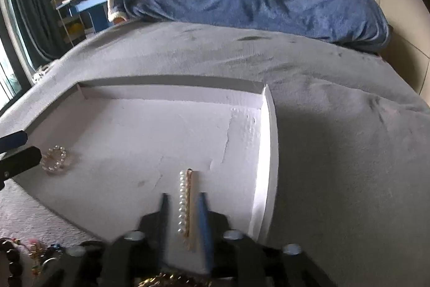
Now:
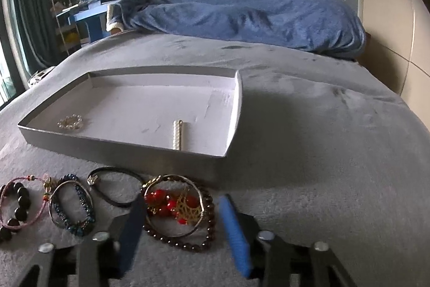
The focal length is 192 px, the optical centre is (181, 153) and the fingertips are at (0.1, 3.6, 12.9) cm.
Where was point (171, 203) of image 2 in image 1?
out of view
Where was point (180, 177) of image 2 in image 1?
[187, 279]
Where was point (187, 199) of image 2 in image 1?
out of view
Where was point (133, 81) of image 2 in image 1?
[132, 92]
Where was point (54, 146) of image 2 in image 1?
[38, 195]
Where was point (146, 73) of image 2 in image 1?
[147, 84]
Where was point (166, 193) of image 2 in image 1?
out of view
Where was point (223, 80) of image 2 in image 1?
[246, 96]
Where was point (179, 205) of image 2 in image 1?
out of view
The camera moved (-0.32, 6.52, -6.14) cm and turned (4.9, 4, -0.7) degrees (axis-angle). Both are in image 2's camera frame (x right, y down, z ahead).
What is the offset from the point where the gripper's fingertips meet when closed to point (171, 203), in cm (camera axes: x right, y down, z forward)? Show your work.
Match in image 1: out of view, so can't triangulate
Depth ≈ 13.7 cm
Right of the camera = (x - centre x) × depth / focal length = (171 - 181) × 13.7 / 192 = -0.7 cm
Down from the camera = (y - centre y) × depth / focal length = (203 - 153) × 13.7 / 192 = 3.6 cm
Offset = (right, down, depth) - fingertips = (-0.7, 3.6, 13.7) - (0.1, 3.6, 12.9) = (-0.8, 0.0, 0.8) cm
Between the fingers? maybe
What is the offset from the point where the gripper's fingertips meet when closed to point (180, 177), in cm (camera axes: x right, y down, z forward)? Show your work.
Match in image 1: (187, 279)
Lens distortion: too large to triangulate
Depth ≈ 15.2 cm
Right of the camera = (x - centre x) × depth / focal length = (180 - 181) × 15.2 / 192 = -0.1 cm
Down from the camera = (y - centre y) × depth / focal length = (177 - 153) × 15.2 / 192 = 1.9 cm
Offset = (right, down, depth) - fingertips = (-0.1, 1.9, 15.2) - (0.1, 3.6, 12.9) = (-0.2, -1.7, 2.3) cm
Between the fingers? no
